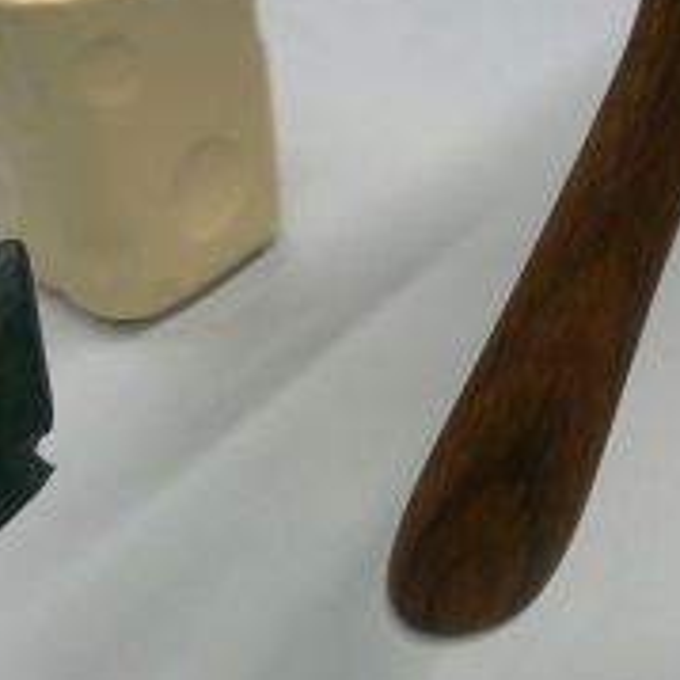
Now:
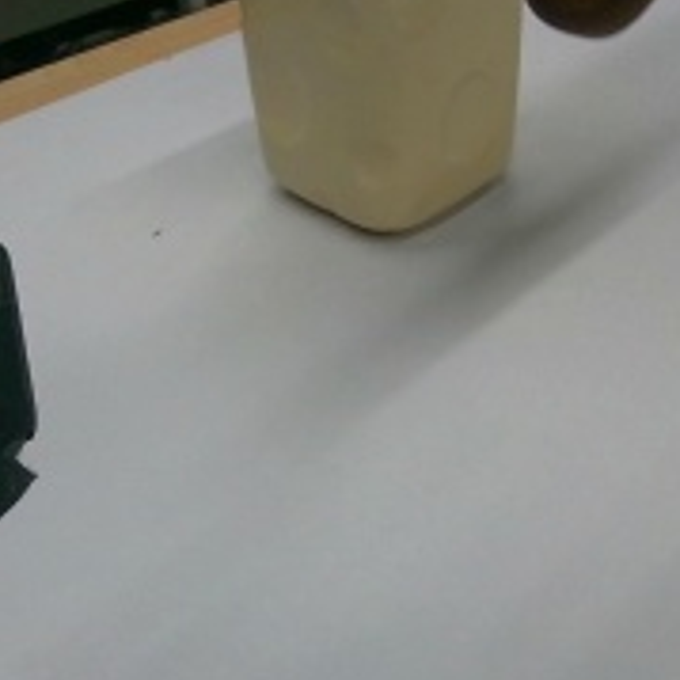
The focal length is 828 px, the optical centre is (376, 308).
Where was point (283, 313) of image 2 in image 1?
out of view
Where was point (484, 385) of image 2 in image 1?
[213, 514]
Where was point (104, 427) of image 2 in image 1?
out of view
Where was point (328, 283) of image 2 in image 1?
[56, 385]
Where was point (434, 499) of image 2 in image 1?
[130, 677]
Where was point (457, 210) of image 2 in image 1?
[219, 284]
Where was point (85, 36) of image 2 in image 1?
out of view
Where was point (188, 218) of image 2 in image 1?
out of view
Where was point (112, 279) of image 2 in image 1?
out of view
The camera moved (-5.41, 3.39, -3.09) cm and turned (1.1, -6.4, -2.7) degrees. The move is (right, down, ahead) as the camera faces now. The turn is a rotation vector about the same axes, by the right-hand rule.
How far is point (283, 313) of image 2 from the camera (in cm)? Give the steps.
Match in image 1: out of view, so can't triangulate
Depth ≈ 28.3 cm
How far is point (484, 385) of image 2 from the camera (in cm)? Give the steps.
Match in image 1: (213, 514)
Lens distortion: small
Corrected for the turn = (213, 514) rotated by (-1.1, 6.4, 2.7) degrees = (297, 522)
Disparity in x = 297 - 484 = -187 px
Pixels from centre = 297 - 376 = -79 px
Depth = (focal length · move right - pixels from centre · move ahead) / disparity = (828 · (-5.41) - (-79) · (-3.09)) / (-187) = (-4479.48 - 244.11) / (-187) = -4723.59 / (-187) = 25.3 cm
